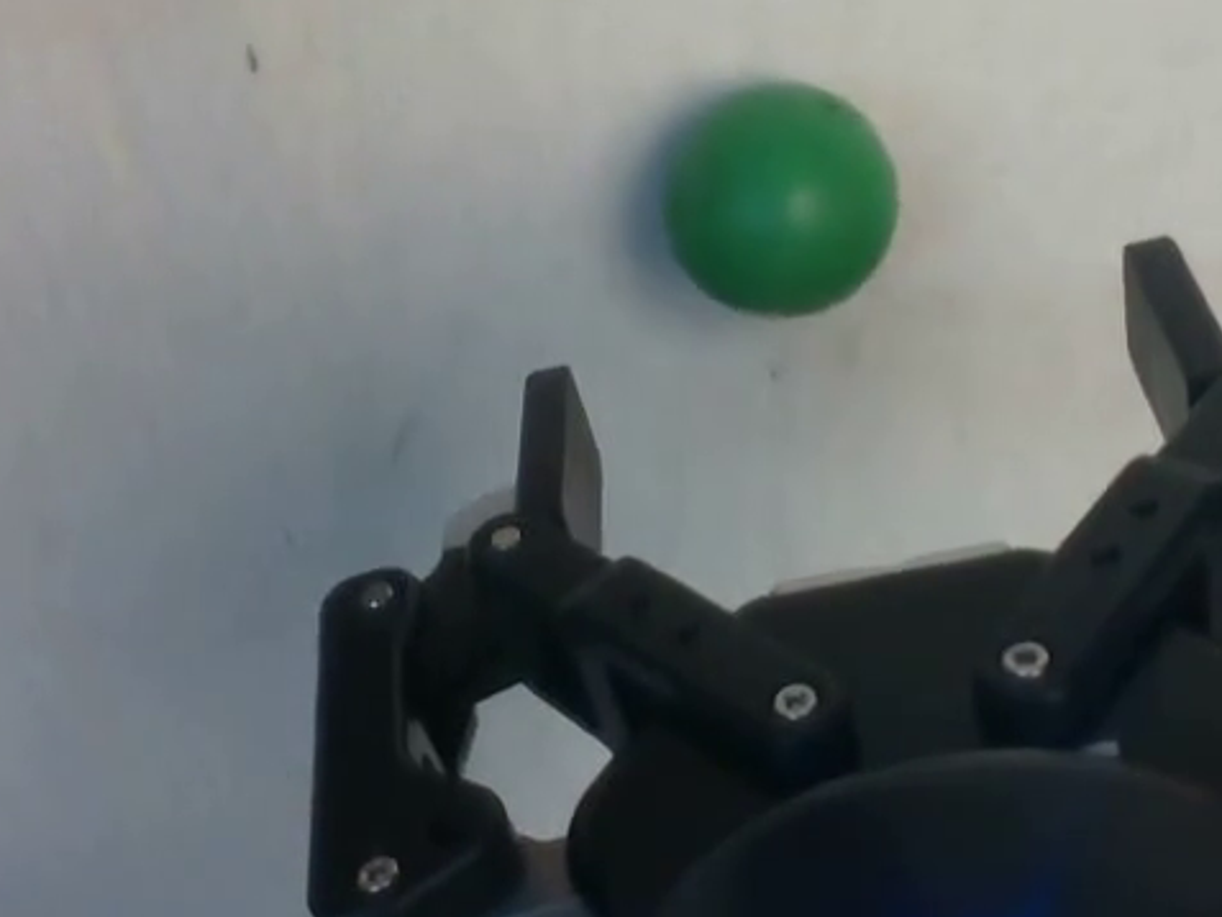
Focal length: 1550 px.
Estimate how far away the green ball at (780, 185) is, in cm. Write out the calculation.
Actual span ~ 4.1 cm
Edges: (780, 85), (780, 313)
Span in pixels = 313 - 85 = 228 px
Distance = focal length * actual span / span in pixels = 1550 * 4.1 / 228 = 27.9 cm
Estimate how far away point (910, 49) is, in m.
0.30
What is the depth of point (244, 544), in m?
0.35
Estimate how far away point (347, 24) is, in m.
0.28
